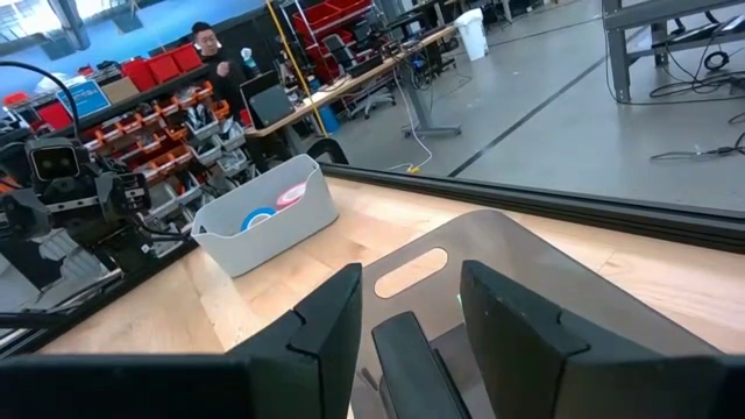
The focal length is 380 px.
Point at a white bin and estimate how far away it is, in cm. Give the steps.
Pixel: (239, 249)
Edge pixels: (204, 251), (324, 181)
Apparent size = √((324 - 204)² + (251 - 181)²) = 139 px
Actual size ≈ 18.1 cm
Distance = focal length · actual size / apparent size = 380 · 18.1 / 139 = 49.5 cm
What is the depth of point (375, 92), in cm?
515.3
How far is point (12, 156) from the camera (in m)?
0.497
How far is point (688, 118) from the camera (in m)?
1.939
